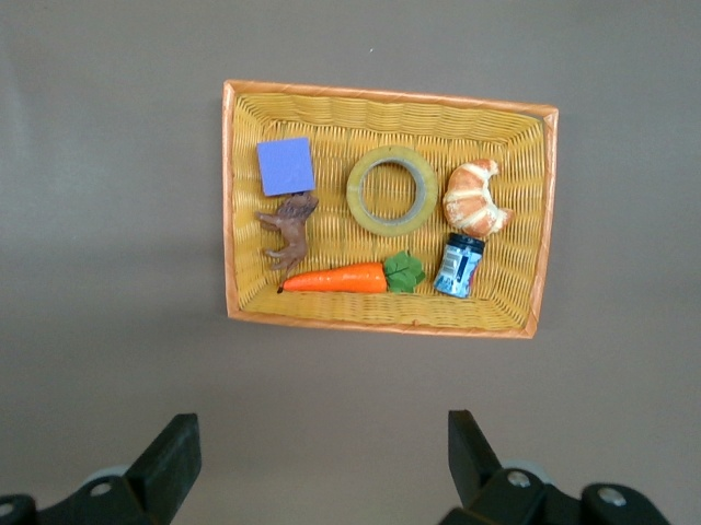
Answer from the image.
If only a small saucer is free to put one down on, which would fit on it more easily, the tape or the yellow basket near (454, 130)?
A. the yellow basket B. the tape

B

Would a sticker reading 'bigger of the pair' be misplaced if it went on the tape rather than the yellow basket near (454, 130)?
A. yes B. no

A

